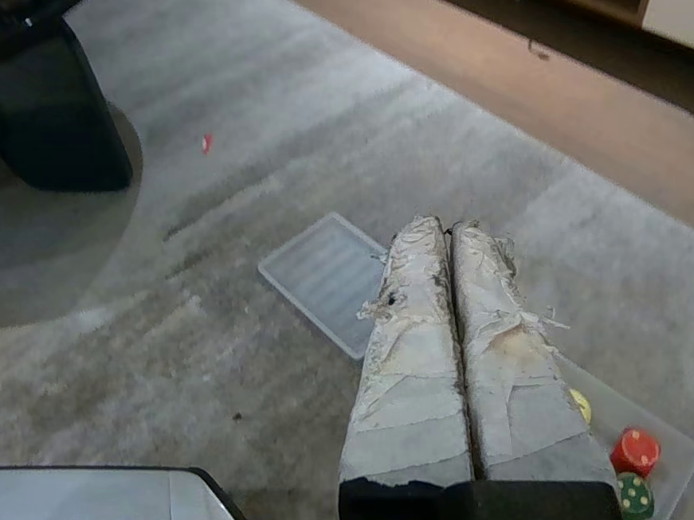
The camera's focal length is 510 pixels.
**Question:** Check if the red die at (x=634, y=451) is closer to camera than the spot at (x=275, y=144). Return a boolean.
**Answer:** True

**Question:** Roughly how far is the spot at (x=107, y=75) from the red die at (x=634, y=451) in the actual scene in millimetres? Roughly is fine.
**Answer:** roughly 1479 mm

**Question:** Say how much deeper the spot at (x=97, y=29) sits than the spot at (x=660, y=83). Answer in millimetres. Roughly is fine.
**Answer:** Approximately 483 mm.

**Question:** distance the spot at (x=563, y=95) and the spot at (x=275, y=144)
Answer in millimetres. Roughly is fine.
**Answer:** 666 mm

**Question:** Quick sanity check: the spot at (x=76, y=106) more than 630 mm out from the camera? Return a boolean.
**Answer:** True

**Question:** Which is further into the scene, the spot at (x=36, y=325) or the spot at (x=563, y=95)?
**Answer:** The spot at (x=563, y=95) is farther.

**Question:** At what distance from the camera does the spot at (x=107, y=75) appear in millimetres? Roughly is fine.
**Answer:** Looks like 1429 mm.

